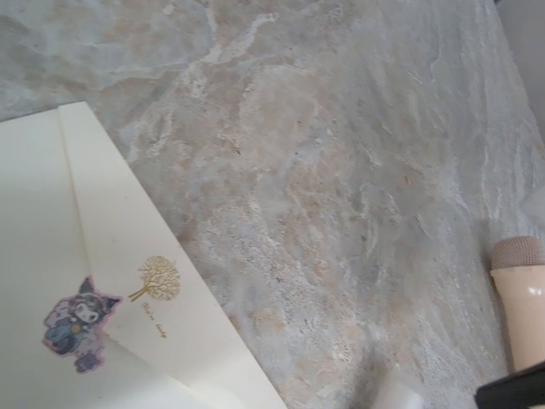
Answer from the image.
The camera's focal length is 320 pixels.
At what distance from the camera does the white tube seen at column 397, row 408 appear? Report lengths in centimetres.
about 22.5 cm

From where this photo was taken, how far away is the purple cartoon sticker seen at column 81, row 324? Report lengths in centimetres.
about 15.0 cm

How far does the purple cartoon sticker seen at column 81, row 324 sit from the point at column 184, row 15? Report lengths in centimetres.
about 20.7 cm

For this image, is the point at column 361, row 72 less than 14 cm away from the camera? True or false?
false

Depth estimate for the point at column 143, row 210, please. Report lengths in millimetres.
about 185 mm

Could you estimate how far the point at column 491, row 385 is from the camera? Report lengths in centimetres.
about 16.3 cm

